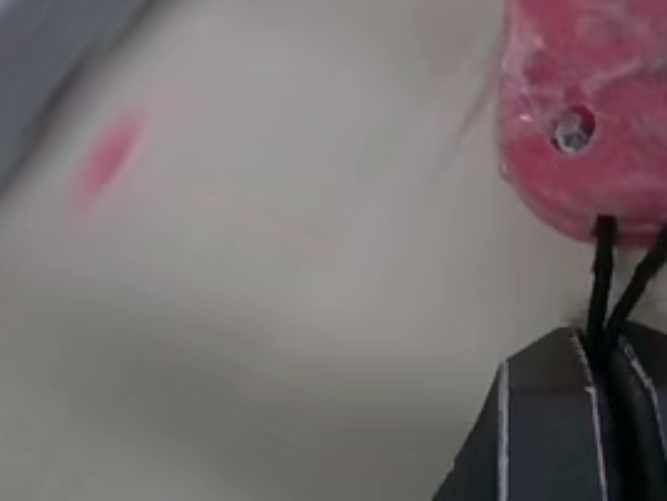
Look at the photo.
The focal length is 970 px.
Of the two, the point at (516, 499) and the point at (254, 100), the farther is the point at (254, 100).
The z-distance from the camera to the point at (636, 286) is 0.091 metres.
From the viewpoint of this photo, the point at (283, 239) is 0.114 metres away.
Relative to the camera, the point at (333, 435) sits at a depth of 0.102 metres.
